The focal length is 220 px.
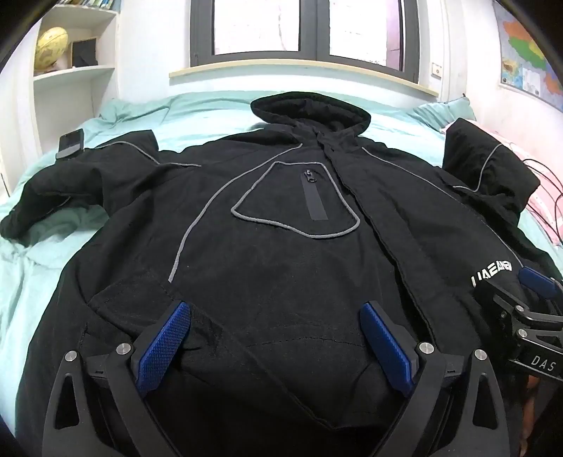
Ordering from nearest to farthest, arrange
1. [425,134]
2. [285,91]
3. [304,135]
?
[304,135]
[425,134]
[285,91]

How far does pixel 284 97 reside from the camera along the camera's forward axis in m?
0.423

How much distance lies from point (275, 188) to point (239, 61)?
0.909 meters

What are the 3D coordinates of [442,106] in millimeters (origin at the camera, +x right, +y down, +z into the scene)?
(786, -637, 672)

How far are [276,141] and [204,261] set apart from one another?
261mm

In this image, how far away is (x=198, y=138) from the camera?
1.406ft

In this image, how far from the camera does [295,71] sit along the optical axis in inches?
30.31

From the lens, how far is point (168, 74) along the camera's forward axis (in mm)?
707

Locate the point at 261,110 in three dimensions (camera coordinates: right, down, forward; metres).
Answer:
(-0.038, -0.289, 0.428)

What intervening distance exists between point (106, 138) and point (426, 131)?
1.292 meters

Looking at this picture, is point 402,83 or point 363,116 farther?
point 402,83

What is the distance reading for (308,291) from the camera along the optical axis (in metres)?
0.118

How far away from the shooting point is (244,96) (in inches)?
30.59

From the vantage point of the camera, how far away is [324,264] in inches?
5.23

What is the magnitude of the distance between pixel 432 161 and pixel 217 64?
3.035ft

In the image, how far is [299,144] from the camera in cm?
32.7

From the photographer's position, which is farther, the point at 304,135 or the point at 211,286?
the point at 304,135

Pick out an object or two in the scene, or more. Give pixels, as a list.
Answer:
- dark phone (70, 143)
- shelf (73, 70)
- black hooded jacket (267, 218)
- mint-green bedspread (42, 253)
- zipped chest pocket (299, 204)
- yellow globe (51, 46)
